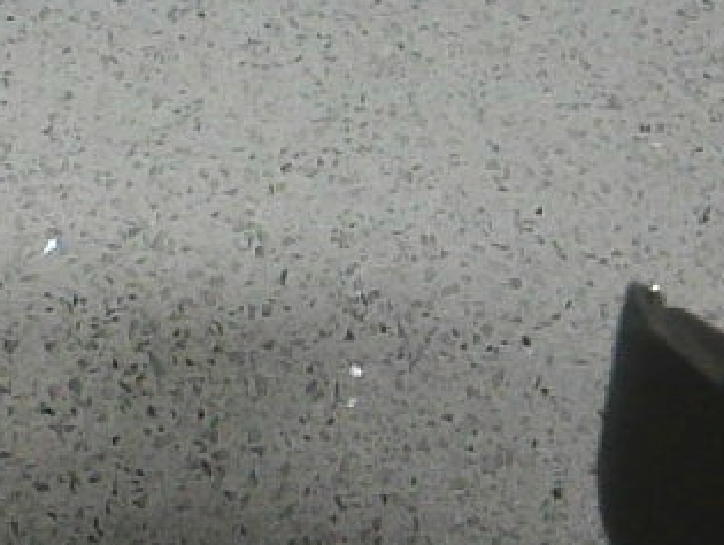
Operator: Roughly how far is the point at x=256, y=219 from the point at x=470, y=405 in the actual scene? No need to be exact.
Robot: approx. 6 centimetres
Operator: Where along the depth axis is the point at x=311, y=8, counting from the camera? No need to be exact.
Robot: approx. 28 centimetres
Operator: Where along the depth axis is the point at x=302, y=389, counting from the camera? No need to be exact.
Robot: approx. 25 centimetres
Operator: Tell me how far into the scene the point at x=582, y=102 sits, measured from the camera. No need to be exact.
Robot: approx. 29 centimetres
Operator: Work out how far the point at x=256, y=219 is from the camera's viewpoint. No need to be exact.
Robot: approx. 26 centimetres
